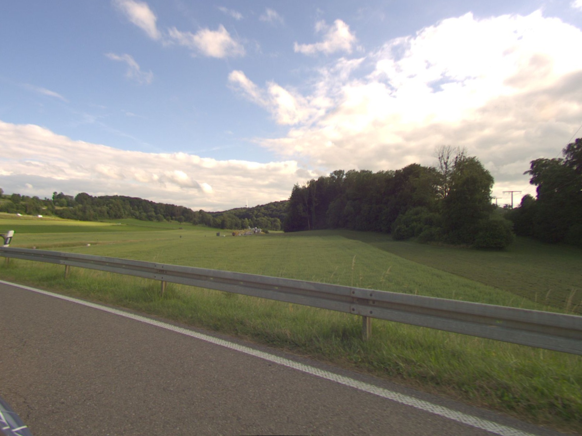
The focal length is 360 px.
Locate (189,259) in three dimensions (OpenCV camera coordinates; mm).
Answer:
(-18983, 7632, 66990)

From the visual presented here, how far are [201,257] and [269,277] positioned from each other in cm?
3028

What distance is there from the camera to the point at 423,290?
3661 cm

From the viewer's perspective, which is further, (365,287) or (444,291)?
(365,287)

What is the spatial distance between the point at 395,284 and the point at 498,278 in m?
18.6

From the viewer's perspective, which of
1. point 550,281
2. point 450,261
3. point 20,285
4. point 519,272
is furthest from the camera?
point 450,261

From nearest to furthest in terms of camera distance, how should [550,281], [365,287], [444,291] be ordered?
[444,291]
[365,287]
[550,281]

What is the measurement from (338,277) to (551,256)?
61.7m

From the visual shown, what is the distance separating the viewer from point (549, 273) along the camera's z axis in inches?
2111

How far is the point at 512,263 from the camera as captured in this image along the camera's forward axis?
215 feet

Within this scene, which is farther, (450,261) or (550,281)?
(450,261)

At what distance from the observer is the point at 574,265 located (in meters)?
63.2

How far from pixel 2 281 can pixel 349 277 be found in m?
39.3

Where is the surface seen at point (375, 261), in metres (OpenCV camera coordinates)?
(14.65, 7.34, 63.85)

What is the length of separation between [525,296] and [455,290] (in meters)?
7.78

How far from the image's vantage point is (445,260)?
72.4 meters

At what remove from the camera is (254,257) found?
232 feet

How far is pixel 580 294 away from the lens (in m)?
38.6

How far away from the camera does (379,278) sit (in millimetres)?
43872

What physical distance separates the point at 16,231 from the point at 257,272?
1536 inches

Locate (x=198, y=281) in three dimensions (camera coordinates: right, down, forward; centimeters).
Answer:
(-1098, 723, 4246)

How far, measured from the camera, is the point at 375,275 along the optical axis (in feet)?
153

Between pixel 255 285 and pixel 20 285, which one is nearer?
pixel 20 285
